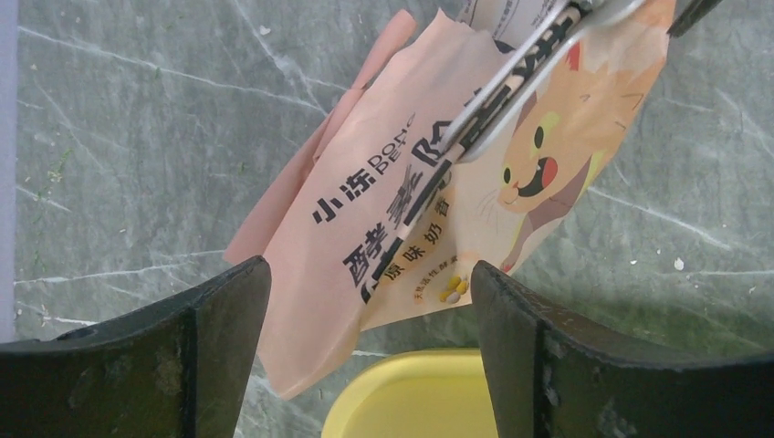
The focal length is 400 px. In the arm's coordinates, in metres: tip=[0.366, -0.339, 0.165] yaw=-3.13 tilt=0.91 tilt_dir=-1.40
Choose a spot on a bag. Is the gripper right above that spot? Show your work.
Bag: at (374, 223)
Spot straight below the gripper: (375, 265)
Gap right in the image: about -0.004 m
Gap up in the image: about 0.017 m
Image right, in the arm's axes = (cos(yaw), sin(yaw)) = (cos(-3.13), sin(-3.13)) = (-1.000, -0.012)
Image up, in the arm's axes = (-sin(yaw), cos(yaw)) = (0.012, -1.000)
Move = gap right * image right + gap up * image up = -0.004 * (-1.000, -0.012) + 0.017 * (0.012, -1.000) = (0.004, -0.017) m
Goal = tip + move = (0.366, -0.339) + (0.004, -0.017) = (0.370, -0.356) m
Distance to move = sqrt(0.004^2 + (-0.017)^2) = 0.017 m
Lined up (within 0.02 m)? 0.017 < 0.02, so yes
